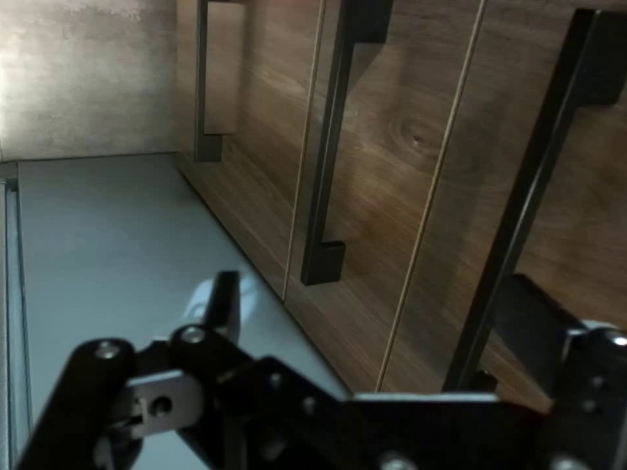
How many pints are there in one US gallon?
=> There are 8 pints in one US gallon.
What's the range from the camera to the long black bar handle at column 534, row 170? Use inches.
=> 7.9 inches
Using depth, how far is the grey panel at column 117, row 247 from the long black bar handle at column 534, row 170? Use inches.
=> 19.5 inches
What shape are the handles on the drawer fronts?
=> Long, straight bars
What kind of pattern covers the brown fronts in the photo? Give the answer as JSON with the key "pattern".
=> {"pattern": "wood grain"}
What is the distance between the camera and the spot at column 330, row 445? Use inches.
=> 2.9 inches
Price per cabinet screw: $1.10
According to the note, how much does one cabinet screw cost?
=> $1.10
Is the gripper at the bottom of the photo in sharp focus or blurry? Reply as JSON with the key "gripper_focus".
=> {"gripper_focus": "blurry"}
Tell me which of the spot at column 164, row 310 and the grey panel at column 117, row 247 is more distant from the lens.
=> the grey panel at column 117, row 247
